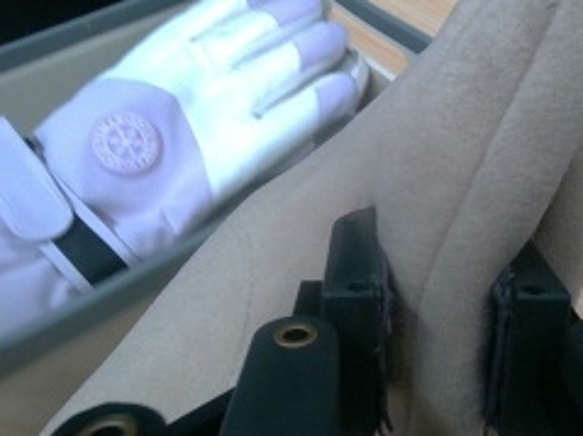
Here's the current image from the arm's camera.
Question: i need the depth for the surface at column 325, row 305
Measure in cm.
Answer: 7.5 cm

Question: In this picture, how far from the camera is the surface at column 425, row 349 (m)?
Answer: 0.084 m

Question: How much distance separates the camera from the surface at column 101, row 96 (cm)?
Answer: 27.2 cm

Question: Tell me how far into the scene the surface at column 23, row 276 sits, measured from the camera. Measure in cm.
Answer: 23.6 cm

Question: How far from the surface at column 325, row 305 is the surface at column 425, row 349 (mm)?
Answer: 21 mm

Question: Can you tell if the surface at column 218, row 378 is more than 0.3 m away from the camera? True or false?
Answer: false

